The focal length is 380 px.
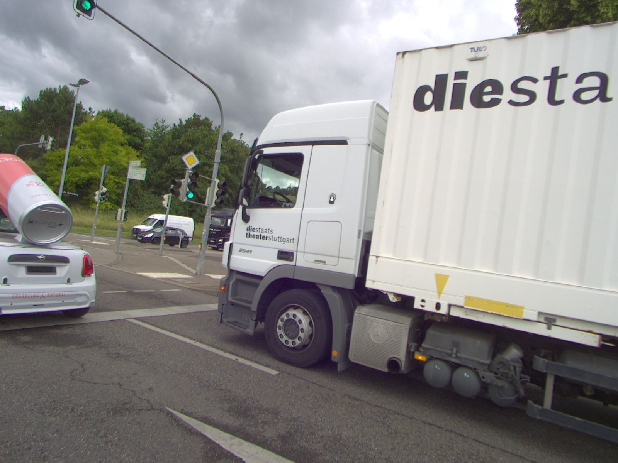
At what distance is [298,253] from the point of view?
4753mm

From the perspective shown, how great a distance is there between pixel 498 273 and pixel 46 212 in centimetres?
478

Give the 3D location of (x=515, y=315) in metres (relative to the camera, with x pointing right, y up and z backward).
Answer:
(1.89, -0.74, -3.49)

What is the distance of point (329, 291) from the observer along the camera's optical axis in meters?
5.21

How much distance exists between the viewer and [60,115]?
156ft

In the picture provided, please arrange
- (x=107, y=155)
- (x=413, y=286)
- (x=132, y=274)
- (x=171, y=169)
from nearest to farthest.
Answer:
(x=413, y=286)
(x=132, y=274)
(x=107, y=155)
(x=171, y=169)

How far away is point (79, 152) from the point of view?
4590cm

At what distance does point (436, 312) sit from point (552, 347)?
1315 mm

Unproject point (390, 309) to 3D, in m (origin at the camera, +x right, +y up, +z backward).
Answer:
(0.98, -0.91, -4.57)

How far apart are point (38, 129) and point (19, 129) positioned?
5791mm

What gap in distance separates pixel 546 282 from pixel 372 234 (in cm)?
171

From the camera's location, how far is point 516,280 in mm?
3497

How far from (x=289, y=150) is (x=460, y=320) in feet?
9.36

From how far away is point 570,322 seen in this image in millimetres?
3287

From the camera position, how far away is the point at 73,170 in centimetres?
4513

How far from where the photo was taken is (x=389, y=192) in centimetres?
448

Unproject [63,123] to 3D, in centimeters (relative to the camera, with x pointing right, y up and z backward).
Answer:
(-3383, 1432, -5278)

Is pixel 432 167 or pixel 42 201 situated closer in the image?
pixel 432 167

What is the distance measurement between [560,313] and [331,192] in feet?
8.49

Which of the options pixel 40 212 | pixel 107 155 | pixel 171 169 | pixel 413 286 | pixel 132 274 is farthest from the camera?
pixel 171 169

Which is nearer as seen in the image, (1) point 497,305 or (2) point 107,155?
(1) point 497,305

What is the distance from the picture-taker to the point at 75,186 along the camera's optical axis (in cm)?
4528

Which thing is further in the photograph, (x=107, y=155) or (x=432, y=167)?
(x=107, y=155)
